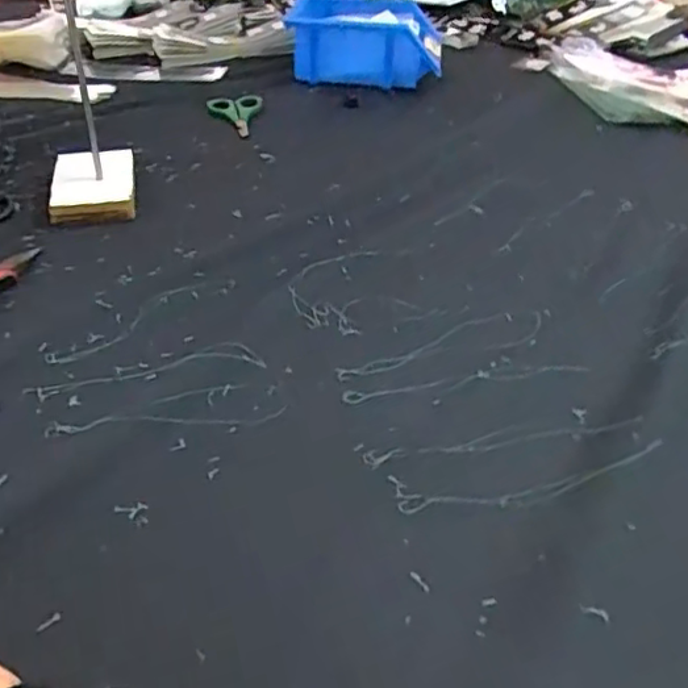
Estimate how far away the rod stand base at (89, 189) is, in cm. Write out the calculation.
Endpoints: (50, 186), (135, 186)
True span ≈ 7.4 cm
Span in pixels = 135 - 50 = 85 px
Focal length ≈ 740 px
Depth = focal length * true span / span in pixels = 740 * 7.4 / 85 = 64.4 cm
